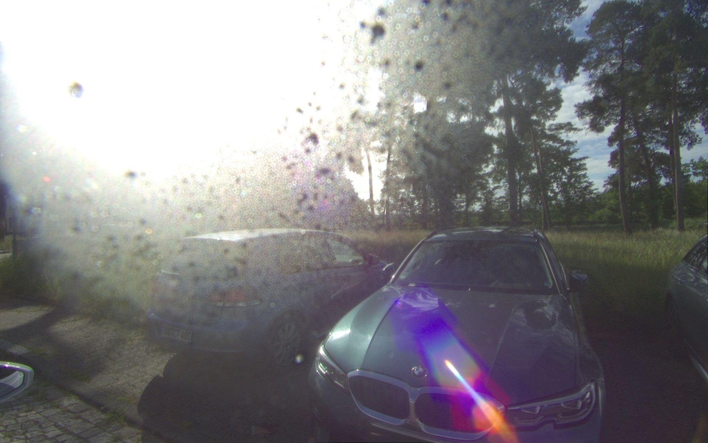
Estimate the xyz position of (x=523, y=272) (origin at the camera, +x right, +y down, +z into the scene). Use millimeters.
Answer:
(1892, 478, 4047)

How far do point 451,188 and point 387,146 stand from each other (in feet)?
6.44

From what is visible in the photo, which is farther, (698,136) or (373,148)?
(698,136)

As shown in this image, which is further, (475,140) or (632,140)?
(632,140)

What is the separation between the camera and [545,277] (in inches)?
151

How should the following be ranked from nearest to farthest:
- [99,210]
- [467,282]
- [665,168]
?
[467,282] → [665,168] → [99,210]

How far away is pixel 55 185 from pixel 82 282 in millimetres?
75840

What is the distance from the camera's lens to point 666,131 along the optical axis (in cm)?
4078

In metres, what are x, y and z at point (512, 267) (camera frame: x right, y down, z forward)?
(1.75, 0.42, 4.01)

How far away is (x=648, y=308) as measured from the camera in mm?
4666

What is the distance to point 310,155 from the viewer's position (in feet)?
75.2

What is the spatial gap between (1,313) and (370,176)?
3362cm

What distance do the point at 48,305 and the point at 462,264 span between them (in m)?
7.45

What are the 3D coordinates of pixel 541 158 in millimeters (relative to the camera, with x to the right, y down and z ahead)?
(23220, -8272, 44959)

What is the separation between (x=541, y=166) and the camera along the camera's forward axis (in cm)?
4479

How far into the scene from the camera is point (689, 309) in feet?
12.7

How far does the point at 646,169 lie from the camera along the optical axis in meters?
40.1

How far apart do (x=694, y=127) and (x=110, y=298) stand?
166ft

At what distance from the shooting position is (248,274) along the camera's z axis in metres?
3.57

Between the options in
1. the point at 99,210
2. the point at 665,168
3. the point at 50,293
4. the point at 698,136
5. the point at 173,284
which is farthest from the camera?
the point at 99,210

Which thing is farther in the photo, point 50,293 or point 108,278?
point 50,293

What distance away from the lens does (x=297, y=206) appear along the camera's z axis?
25964mm

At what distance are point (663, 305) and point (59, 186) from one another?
271ft
